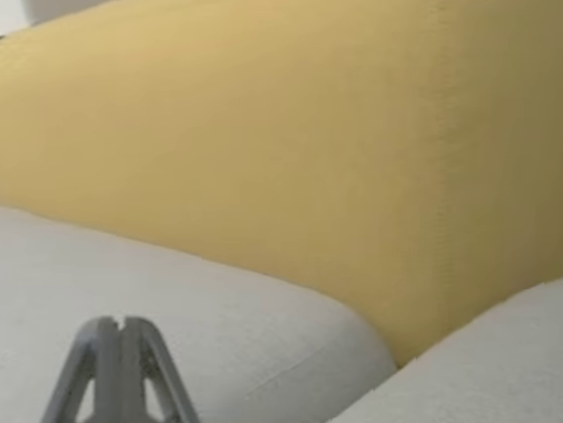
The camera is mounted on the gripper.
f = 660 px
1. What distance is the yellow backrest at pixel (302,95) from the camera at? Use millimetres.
About 735 mm from the camera.
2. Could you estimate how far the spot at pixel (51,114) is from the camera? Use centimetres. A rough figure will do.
Maybe 111 cm.
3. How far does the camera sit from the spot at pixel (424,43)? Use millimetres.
Somewhere near 654 mm.
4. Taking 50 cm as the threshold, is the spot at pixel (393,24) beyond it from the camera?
Yes.
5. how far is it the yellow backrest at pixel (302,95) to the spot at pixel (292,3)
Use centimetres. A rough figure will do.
Just about 10 cm.
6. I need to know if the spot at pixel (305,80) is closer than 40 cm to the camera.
No.
